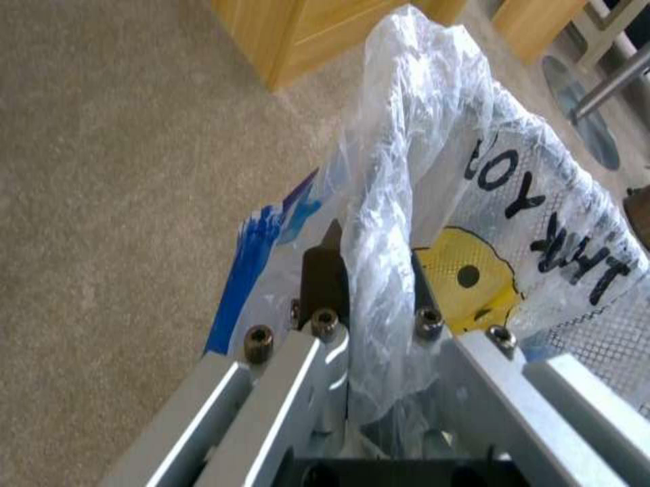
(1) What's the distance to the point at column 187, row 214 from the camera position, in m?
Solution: 0.485
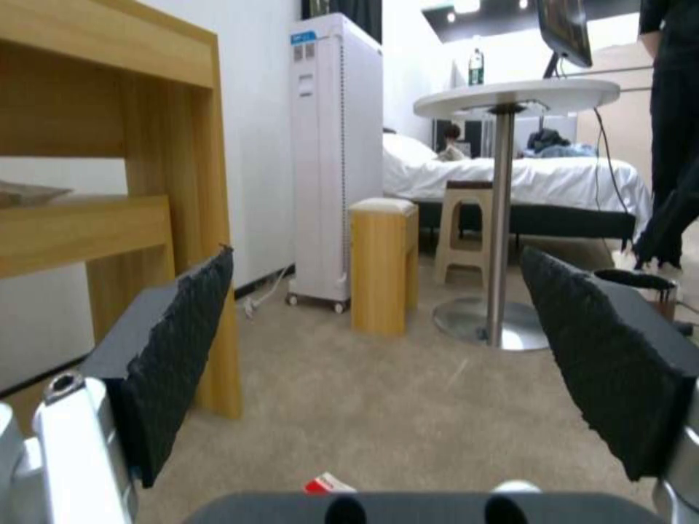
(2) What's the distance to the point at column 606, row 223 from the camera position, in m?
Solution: 2.272
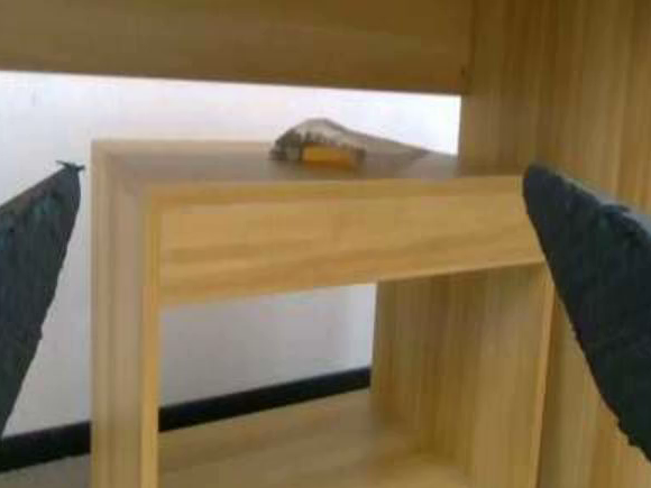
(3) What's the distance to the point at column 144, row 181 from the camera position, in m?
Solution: 0.516
